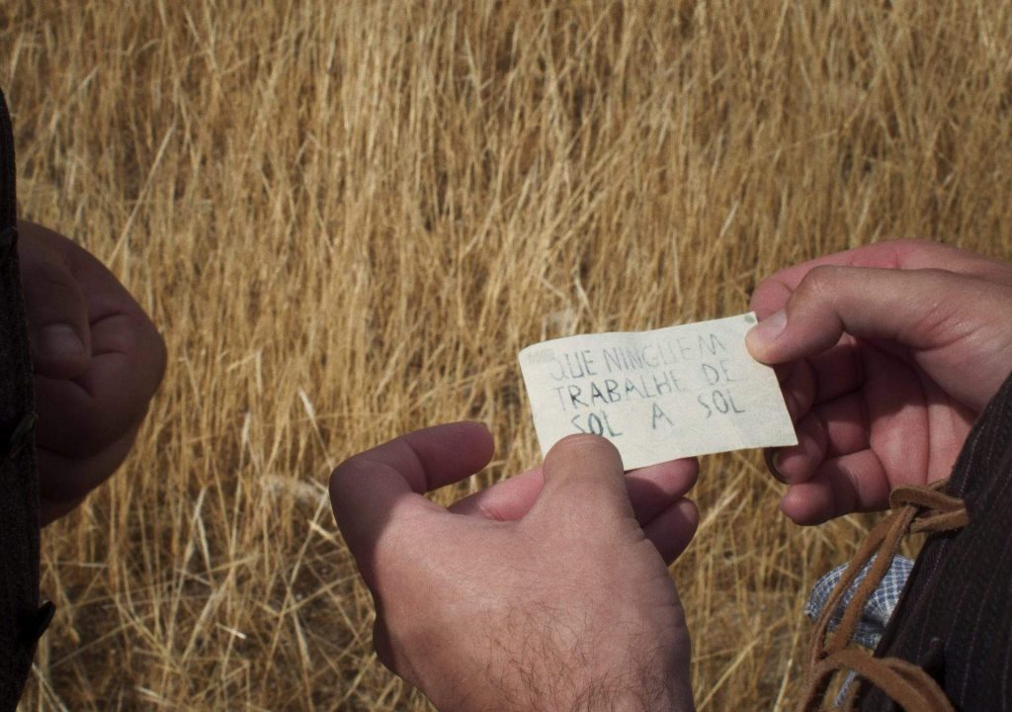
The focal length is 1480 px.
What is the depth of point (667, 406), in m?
0.506
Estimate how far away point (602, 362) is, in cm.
50.5
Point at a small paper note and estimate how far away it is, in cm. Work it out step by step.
Location: (658, 392)
Opposite edges: (524, 382), (782, 399)
Size in the image = √((782 − 524)² + (399 − 382)²) = 259 px
True size ≈ 8.8 cm
Depth = focal length × true size ÷ size in the image = 1480 × 8.8 ÷ 259 = 50.3 cm
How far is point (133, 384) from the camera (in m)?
0.539
